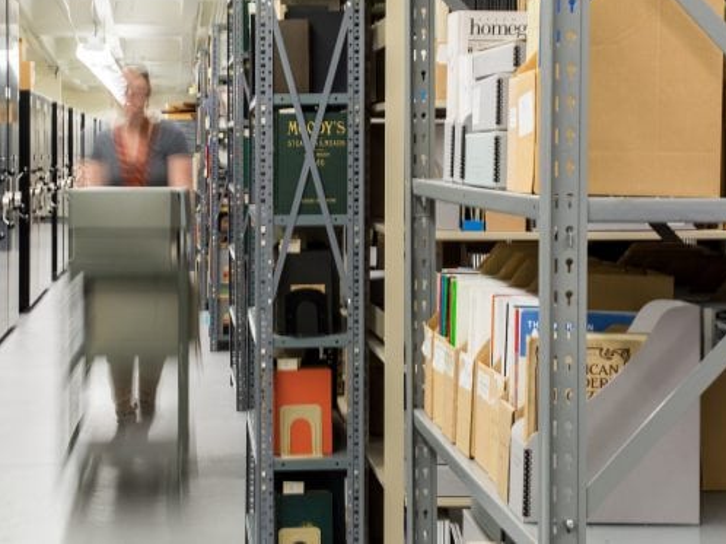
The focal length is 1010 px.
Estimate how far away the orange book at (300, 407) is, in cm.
372.9
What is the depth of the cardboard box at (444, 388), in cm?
196.4
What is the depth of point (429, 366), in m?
2.113
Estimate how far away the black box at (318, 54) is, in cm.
376.2
